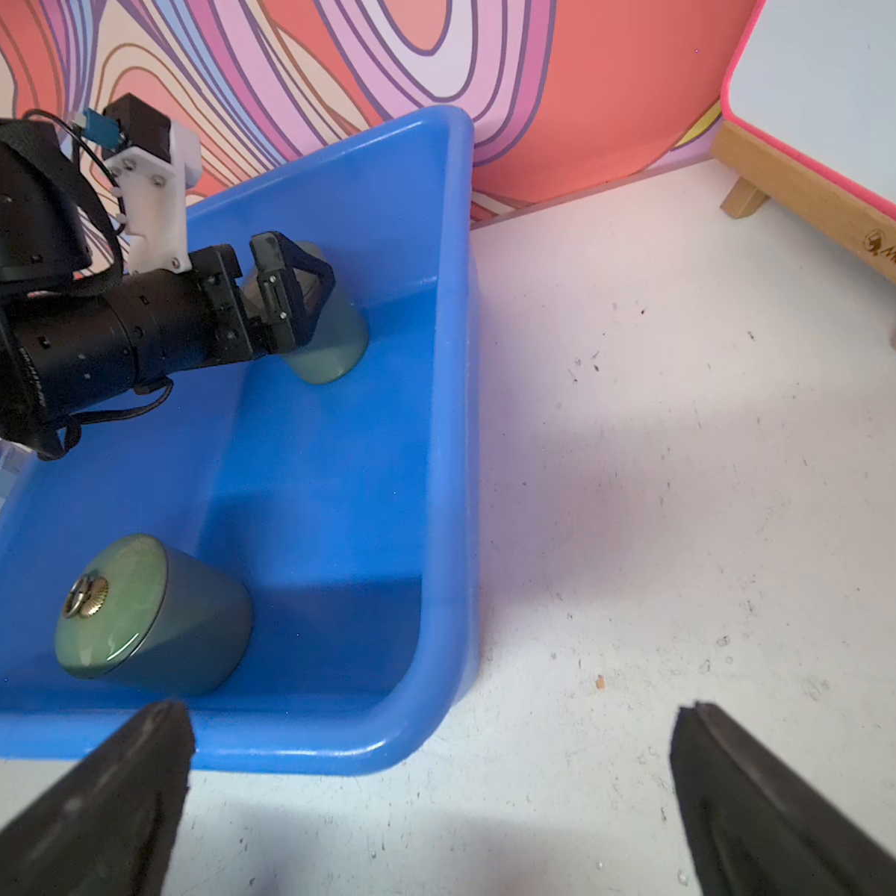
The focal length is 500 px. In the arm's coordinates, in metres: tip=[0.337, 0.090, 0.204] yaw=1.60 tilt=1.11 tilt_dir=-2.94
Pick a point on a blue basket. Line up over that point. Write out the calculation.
Blue basket: at (317, 487)
Going straight down, the gripper lands at: (577, 792)
Error right in the image ≈ -0.175 m
Error up in the image ≈ 0.194 m
Image right, in the arm's axes = (cos(yaw), sin(yaw)) = (cos(1.60), sin(1.60)) = (-0.029, 1.000)
Image up, in the arm's axes = (-sin(yaw), cos(yaw)) = (-1.000, -0.029)
Move = error right × image right + error up × image up = -0.175 × (-0.029, 1.000) + 0.194 × (-1.000, -0.029) = (-0.189, -0.181) m
Target = tip + move = (0.337, 0.090) + (-0.189, -0.181) = (0.148, -0.091) m
Length of the move = √((-0.189)² + (-0.181)²) = 0.262 m
Lined up before moving (within 0.02 m)? 0.262 ≥ 0.02, so no
